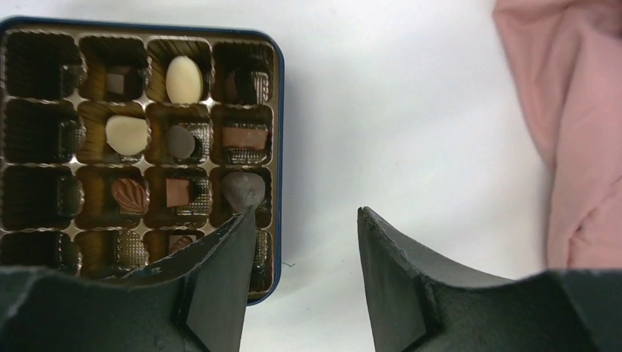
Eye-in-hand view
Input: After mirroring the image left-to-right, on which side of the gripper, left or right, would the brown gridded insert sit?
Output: right
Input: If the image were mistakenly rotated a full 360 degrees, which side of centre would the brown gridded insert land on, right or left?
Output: left
